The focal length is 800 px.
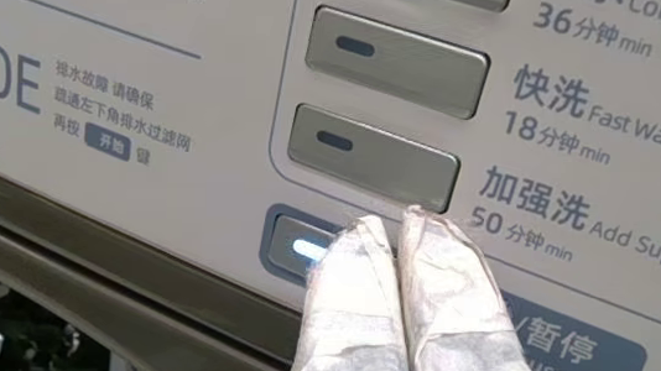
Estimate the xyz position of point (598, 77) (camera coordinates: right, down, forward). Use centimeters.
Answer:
(3.8, -1.5, 11.6)

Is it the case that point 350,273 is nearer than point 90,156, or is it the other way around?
point 350,273

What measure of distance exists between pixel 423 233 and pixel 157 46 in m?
0.059

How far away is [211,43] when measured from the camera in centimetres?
14.0

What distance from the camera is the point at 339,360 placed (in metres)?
0.092

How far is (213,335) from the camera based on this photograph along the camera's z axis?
15.7 cm

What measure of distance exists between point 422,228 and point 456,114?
18mm

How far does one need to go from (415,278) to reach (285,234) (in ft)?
0.135

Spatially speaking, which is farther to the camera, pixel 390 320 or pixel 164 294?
pixel 164 294

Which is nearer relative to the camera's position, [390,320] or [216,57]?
[390,320]

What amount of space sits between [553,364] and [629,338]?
0.013 m

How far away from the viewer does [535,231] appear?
124 mm

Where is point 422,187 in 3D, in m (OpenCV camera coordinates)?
(0.015, 0.000, 0.130)

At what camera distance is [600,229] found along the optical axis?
0.120m

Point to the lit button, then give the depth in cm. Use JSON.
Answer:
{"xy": [292, 246], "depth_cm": 14.3}

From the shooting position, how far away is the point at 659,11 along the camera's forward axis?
0.364 ft

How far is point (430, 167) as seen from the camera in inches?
5.07

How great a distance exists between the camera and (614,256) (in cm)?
12.0
